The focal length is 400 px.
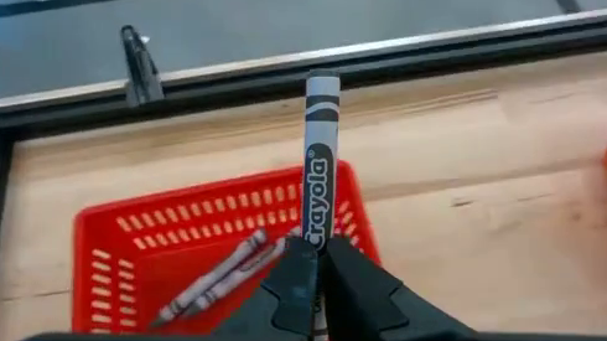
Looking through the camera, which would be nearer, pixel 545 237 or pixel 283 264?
pixel 283 264

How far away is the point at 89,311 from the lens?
194 millimetres

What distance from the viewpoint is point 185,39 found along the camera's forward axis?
1.561 m

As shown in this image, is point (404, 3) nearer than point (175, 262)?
No

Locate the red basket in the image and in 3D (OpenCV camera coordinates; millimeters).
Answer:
[138,252], at (-104, 51, 244)

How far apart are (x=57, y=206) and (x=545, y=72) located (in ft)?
1.253

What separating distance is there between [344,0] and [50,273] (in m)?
1.626

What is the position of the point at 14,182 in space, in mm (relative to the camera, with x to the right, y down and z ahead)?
(-211, 9, 280)

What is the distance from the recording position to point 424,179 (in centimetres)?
28.3

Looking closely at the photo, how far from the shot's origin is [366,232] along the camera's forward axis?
207 millimetres

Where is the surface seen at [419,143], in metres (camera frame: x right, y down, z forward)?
(0.083, -0.019, 0.297)

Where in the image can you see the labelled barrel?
(316, 236)

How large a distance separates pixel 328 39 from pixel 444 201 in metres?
1.379

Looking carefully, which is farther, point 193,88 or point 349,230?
point 193,88

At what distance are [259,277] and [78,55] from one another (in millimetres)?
1623

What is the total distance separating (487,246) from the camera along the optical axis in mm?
260

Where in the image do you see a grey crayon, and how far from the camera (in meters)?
[316, 164], 0.107 meters

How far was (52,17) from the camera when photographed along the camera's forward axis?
1.629 m

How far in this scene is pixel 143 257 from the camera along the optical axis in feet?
0.811

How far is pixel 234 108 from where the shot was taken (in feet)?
1.021
